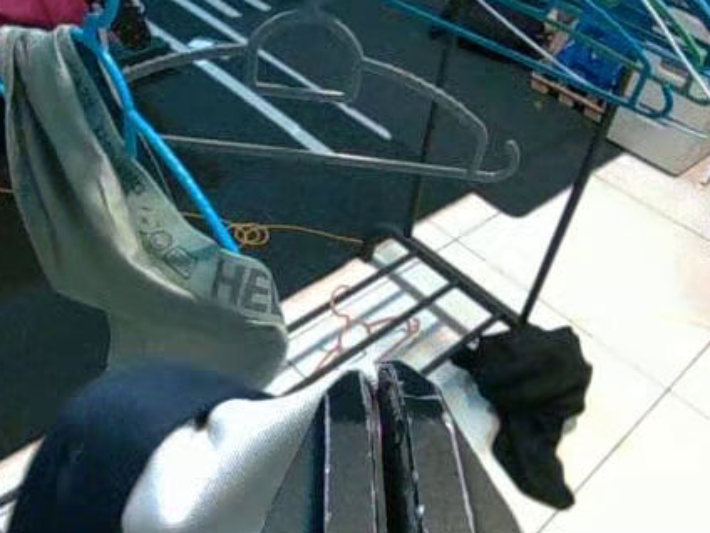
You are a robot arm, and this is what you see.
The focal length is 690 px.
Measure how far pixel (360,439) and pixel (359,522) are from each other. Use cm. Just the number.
1.4
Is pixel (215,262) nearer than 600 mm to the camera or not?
yes
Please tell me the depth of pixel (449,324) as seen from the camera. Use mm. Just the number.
1393
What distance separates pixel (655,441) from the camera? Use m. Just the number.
1.283
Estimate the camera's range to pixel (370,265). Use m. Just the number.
1.480
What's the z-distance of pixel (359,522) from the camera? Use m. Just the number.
0.074
